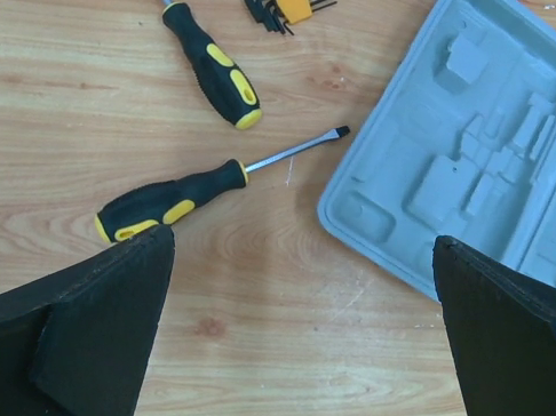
What's the sideways direction that gets the gripper in line with the screwdriver seen at (229, 90)?
Left
Looking at the picture, would you say the screwdriver seen at (229, 90) is left or right of the case seen at (491, 145)?
Left
